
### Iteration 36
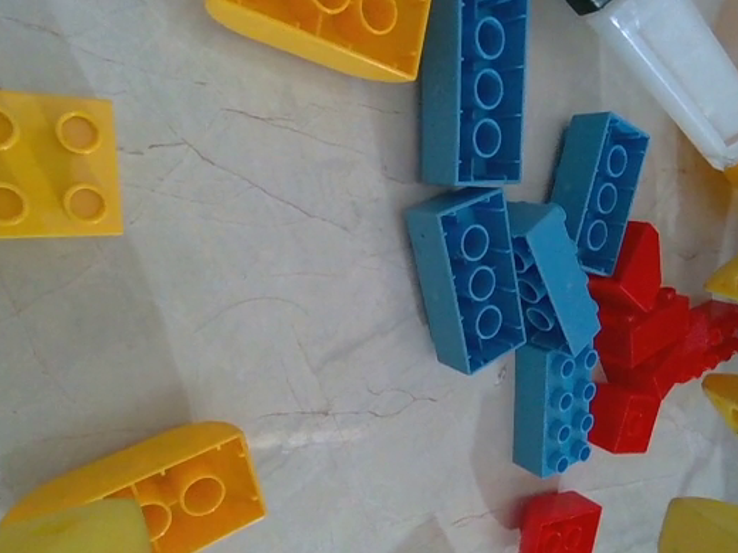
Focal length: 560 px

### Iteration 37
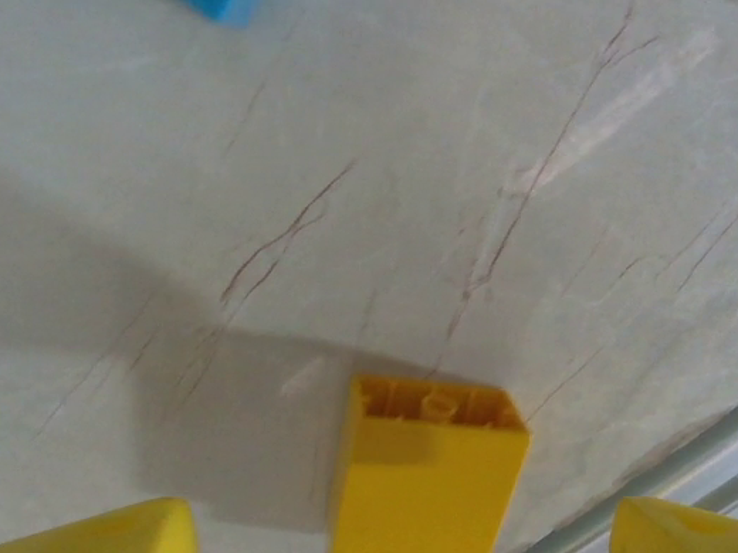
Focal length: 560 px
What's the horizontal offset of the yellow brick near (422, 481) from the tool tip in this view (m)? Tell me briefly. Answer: For the yellow brick near (422, 481): 0.003 m right.
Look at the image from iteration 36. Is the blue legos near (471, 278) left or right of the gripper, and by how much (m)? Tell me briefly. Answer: 0.026 m right.
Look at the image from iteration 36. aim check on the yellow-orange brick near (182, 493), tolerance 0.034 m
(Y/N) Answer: N
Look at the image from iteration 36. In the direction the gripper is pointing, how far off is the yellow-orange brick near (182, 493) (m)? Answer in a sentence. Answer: That'd be 0.052 m.
